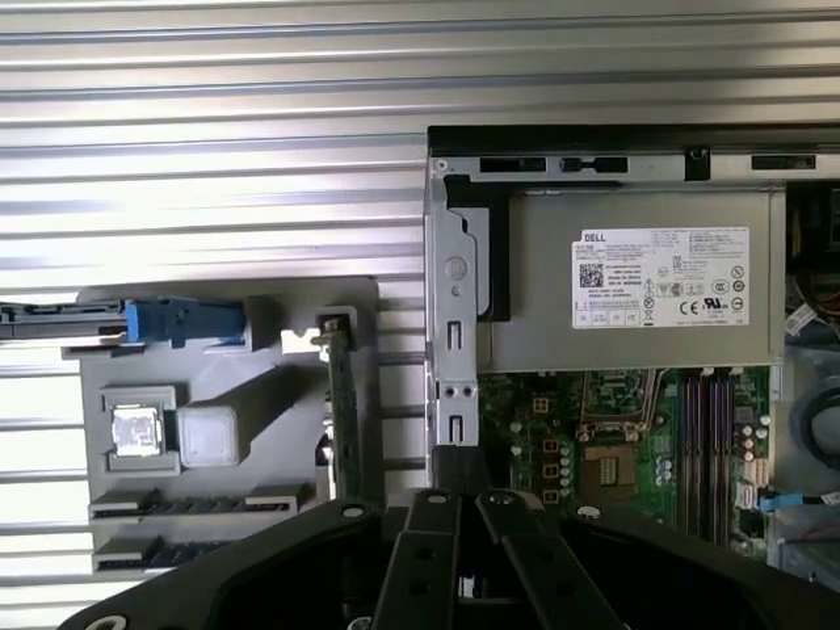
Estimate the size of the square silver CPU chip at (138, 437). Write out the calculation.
Physical size ≈ 3.5 cm
Edge pixels: (138, 406), (138, 456)
Size in pixels = 456 - 406 = 50 px
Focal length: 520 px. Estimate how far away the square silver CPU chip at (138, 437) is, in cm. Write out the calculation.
Distance from the camera = focal length · physical size / size in pixels = 520 · 3.5 / 50 = 36.4 cm
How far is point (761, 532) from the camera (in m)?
0.367
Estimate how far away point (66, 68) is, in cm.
36.9
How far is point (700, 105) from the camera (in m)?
0.370
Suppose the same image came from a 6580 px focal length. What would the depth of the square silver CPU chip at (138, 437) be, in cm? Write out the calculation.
Distance from the camera = focal length · physical size / size in pixels = 6580 · 3.5 / 50 = 460.6 cm
